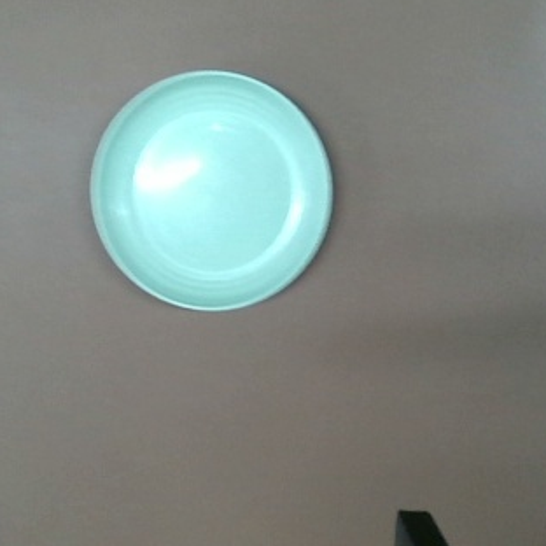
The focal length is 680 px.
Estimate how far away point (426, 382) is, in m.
0.61
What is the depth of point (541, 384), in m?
0.60
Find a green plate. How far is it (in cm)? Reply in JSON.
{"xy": [212, 174], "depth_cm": 58.7}
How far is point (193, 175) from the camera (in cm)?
58.7
